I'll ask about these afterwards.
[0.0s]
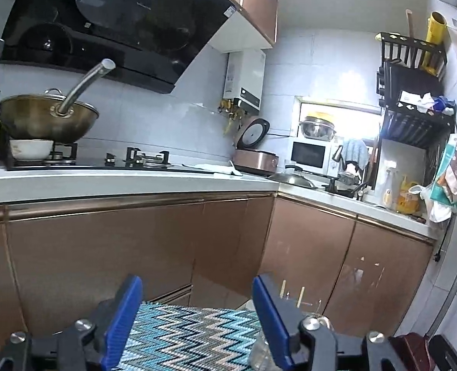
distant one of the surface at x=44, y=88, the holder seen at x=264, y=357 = the surface at x=44, y=88
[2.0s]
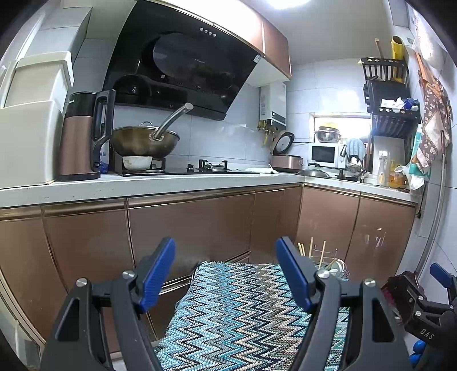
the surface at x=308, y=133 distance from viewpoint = 1.66 metres
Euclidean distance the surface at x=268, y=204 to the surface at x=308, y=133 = 1.21 metres
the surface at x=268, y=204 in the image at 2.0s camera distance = 0.92 metres
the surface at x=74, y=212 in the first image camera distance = 0.39 metres
